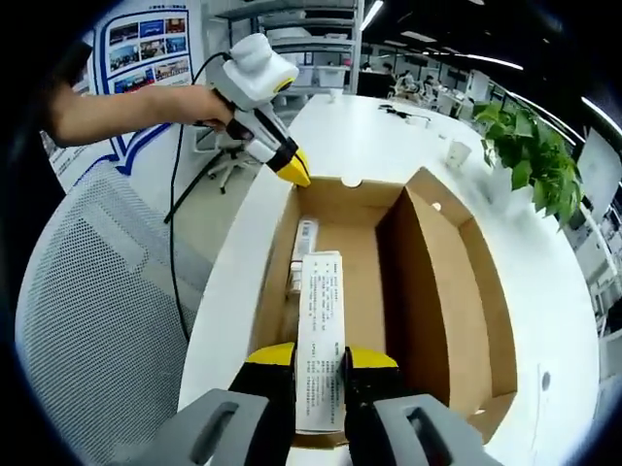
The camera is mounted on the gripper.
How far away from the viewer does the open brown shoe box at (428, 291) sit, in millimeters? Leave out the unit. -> 181
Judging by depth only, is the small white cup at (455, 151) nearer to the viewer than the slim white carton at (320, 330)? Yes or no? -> no
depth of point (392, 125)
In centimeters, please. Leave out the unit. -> 69.7
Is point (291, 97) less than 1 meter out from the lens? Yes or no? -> no
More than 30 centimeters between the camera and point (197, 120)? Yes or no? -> no
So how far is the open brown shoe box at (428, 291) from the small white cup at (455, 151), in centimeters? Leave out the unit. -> 51.7
